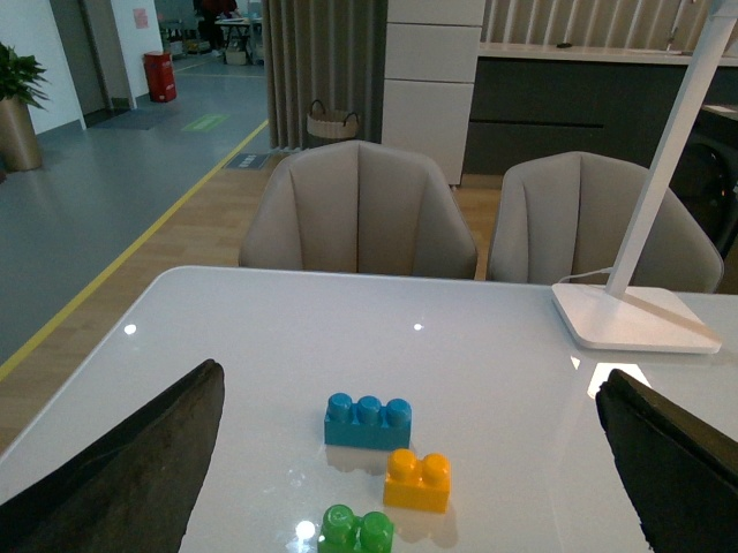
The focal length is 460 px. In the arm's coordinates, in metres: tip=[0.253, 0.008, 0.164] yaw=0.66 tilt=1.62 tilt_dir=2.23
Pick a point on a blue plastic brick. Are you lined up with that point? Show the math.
Blue plastic brick: pixel (370, 425)
Spot straight below the gripper: below the image
Error right in the image ≈ 0.004 m
Error up in the image ≈ 0.288 m
Image right, in the arm's axes = (cos(yaw), sin(yaw)) = (cos(0.66), sin(0.66)) = (0.790, 0.613)
Image up, in the arm's axes = (-sin(yaw), cos(yaw)) = (-0.613, 0.790)
Move = error right × image right + error up × image up = 0.004 × (0.790, 0.613) + 0.288 × (-0.613, 0.790) = (-0.173, 0.230) m
Target = tip + move = (0.253, 0.008) + (-0.173, 0.230) = (0.080, 0.238) m
Distance to move = √((-0.173)² + 0.230²) = 0.288 m
Lined up (within 0.02 m)? 0.288 ≥ 0.02, so no
